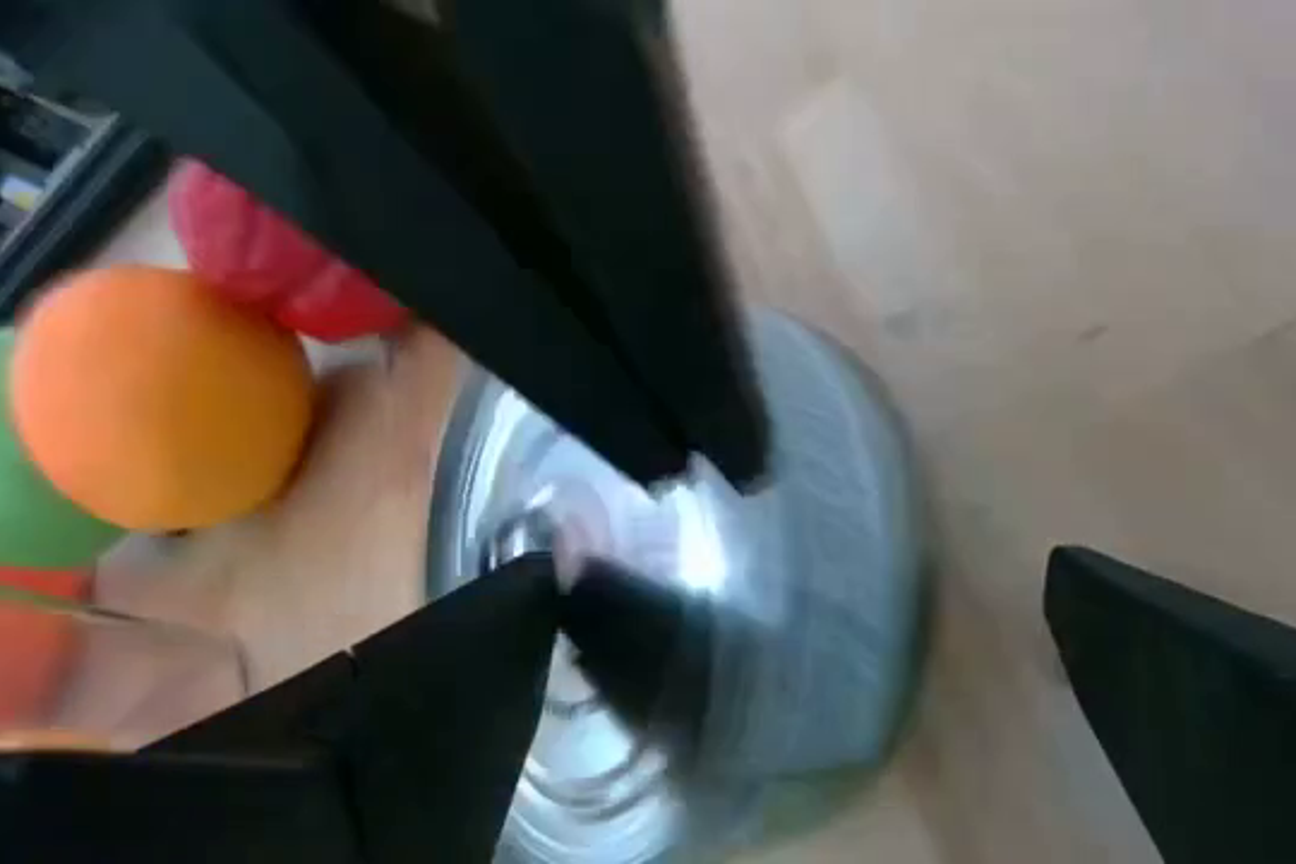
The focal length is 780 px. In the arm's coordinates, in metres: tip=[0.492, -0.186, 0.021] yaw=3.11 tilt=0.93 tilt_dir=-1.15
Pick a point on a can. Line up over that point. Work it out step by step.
Can: at (675, 627)
Going straight down, the gripper lands at: (803, 576)
Gap right in the picture ≈ -0.017 m
Gap up in the picture ≈ -0.007 m
Picture right, in the arm's axes = (cos(yaw), sin(yaw)) = (cos(3.11), sin(3.11)) = (-1.000, 0.032)
Picture up, in the arm's axes = (-sin(yaw), cos(yaw)) = (-0.032, -1.000)
Move = gap right × picture right + gap up × picture up = -0.017 × (-1.000, 0.032) + (-0.007) × (-0.032, -1.000) = (0.017, 0.006) m
New position = tip + move = (0.492, -0.186) + (0.017, 0.006) = (0.509, -0.180) m
Length of the move = √(0.017² + 0.006²) = 0.018 m
Lined up to begin with (within 0.02 m)? 0.018 < 0.02, so yes
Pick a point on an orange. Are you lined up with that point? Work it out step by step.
Orange: at (164, 394)
Going straight down, the gripper lands at: (803, 576)
Gap right in the picture ≈ -0.170 m
Gap up in the picture ≈ 0.068 m
Picture right, in the arm's axes = (cos(yaw), sin(yaw)) = (cos(3.11), sin(3.11)) = (-1.000, 0.032)
Picture up, in the arm's axes = (-sin(yaw), cos(yaw)) = (-0.032, -1.000)
Move = gap right × picture right + gap up × picture up = -0.170 × (-1.000, 0.032) + 0.068 × (-0.032, -1.000) = (0.168, -0.073) m
New position = tip + move = (0.492, -0.186) + (0.168, -0.073) = (0.660, -0.259) m
Length of the move = √(0.168² + (-0.073)²) = 0.183 m
Lined up (within 0.02 m)? 0.183 ≥ 0.02, so no
